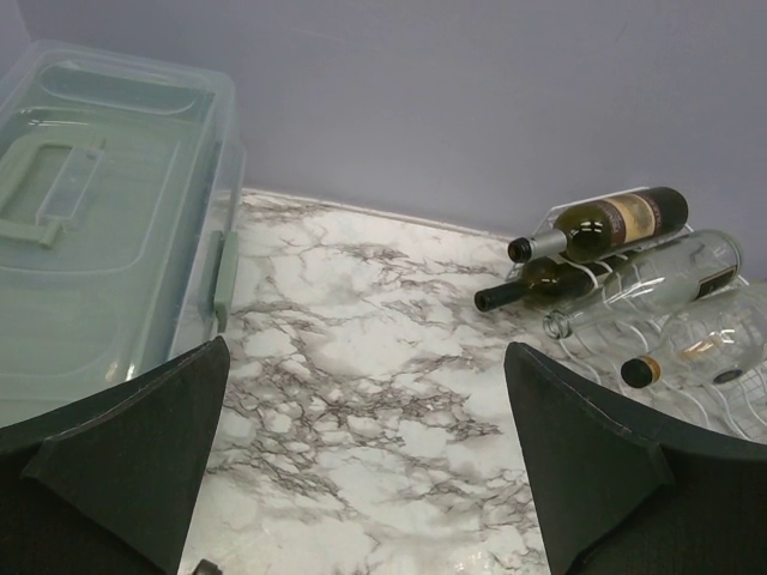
fingertip plane to the black cap at (638, 374):
0.151 m
